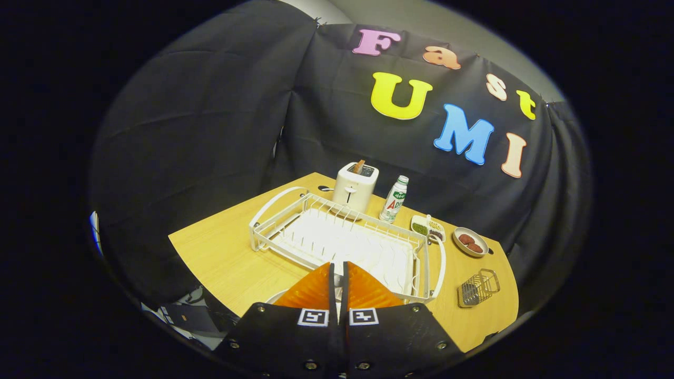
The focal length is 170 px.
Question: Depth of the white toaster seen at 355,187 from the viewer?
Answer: About 50.9 cm

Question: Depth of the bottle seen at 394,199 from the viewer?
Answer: About 55.0 cm

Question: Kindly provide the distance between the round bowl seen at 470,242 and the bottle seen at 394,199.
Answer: About 43.4 cm

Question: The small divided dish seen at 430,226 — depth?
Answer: About 62.9 cm

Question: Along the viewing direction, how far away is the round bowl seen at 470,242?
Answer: About 56.0 cm

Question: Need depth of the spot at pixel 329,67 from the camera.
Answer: About 71.9 cm

